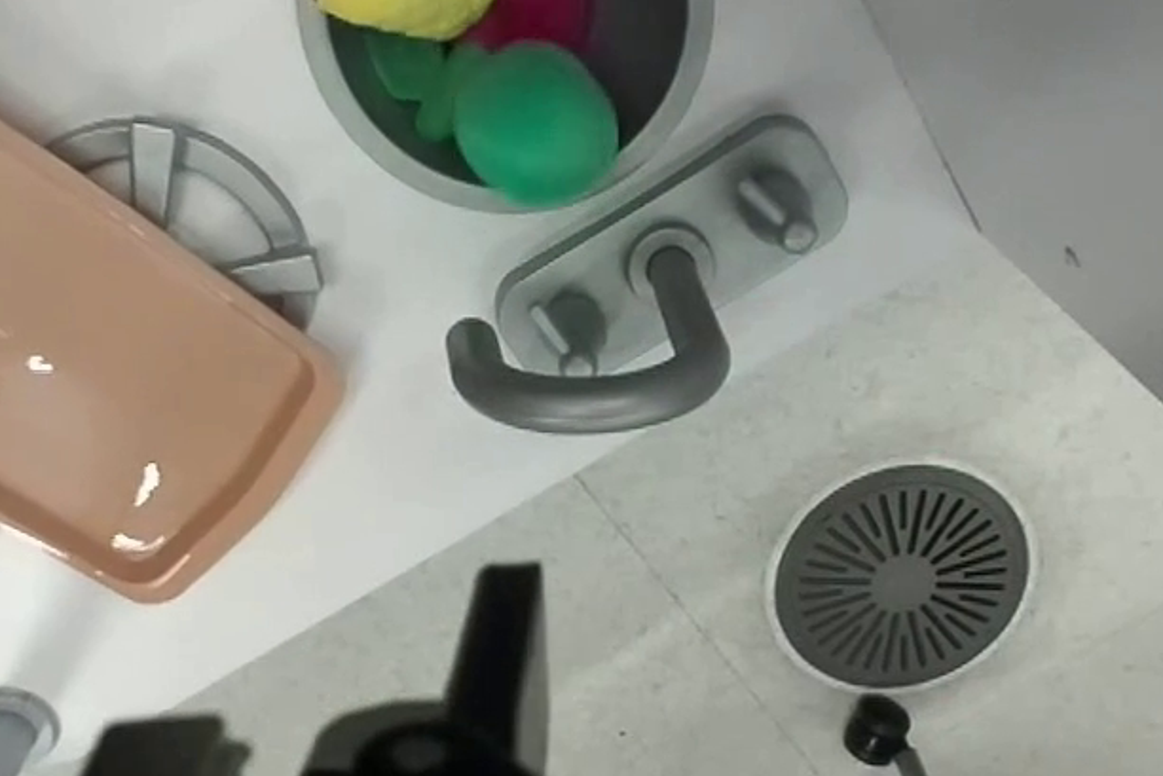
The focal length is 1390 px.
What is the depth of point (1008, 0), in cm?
35.0
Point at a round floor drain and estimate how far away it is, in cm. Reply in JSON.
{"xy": [902, 566], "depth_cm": 118.9}
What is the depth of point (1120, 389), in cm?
115.1
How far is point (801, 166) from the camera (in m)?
0.573
